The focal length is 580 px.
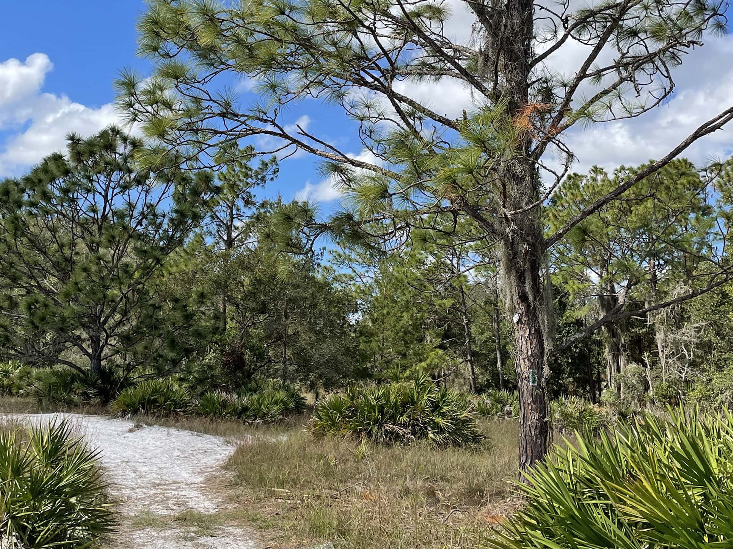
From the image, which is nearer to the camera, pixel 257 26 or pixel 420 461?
pixel 257 26

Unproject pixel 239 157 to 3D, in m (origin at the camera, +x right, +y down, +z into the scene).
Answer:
(-1.31, -1.20, 5.86)

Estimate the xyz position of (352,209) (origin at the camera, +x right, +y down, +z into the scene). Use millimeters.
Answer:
(-128, -604, 5311)

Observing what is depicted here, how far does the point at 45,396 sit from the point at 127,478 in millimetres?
7536

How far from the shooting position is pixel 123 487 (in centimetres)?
731

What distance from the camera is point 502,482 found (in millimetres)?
6938

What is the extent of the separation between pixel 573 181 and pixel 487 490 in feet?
67.1

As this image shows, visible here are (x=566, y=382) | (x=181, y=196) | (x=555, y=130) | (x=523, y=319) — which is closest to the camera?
(x=555, y=130)

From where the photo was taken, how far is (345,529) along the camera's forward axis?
17.3 ft

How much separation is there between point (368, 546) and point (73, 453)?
2881 mm

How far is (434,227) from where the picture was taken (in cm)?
556

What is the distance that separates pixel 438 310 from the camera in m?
24.0

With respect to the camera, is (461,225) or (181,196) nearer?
(461,225)

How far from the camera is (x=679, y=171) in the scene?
7.22 metres

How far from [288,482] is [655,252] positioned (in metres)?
4.93

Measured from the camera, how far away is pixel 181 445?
10084mm

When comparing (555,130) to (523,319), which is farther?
(523,319)

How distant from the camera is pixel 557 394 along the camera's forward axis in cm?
3099

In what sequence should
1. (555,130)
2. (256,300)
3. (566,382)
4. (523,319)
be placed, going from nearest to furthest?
(555,130) < (523,319) < (256,300) < (566,382)

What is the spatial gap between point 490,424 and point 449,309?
10.5 metres

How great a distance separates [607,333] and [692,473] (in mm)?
22964

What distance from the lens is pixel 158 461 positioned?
897 cm

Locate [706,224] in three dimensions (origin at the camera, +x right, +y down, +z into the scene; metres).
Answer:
(3.55, -0.52, 6.15)
